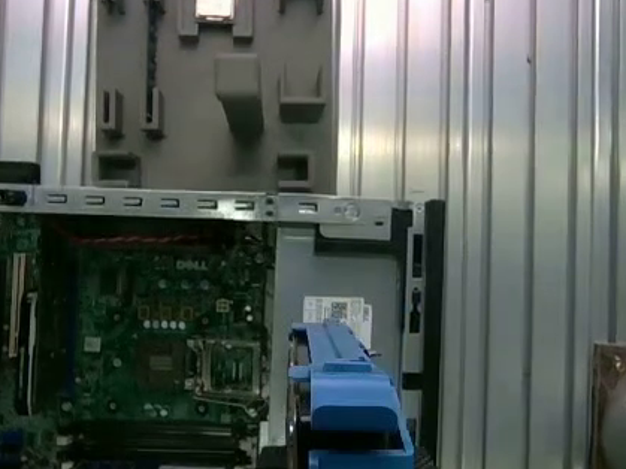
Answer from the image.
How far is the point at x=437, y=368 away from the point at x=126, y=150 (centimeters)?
32.3 centimeters

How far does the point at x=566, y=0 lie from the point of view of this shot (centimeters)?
55.8 centimeters

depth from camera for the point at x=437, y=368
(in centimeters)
35.7 centimeters

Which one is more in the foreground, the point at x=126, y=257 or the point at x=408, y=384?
the point at x=408, y=384

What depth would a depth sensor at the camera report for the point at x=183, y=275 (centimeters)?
50.2 centimeters

